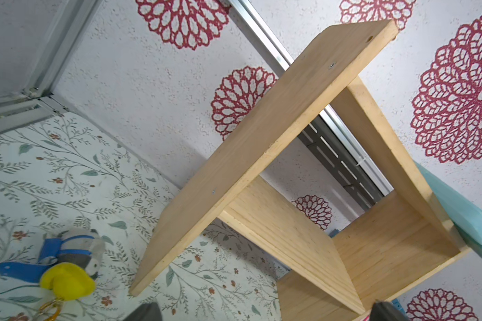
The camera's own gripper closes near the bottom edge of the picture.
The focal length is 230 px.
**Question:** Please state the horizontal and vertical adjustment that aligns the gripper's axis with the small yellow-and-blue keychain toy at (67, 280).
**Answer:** Left 25.2 cm, down 13.9 cm.

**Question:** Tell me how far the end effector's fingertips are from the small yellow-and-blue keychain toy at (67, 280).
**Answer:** Approximately 32.1 cm.

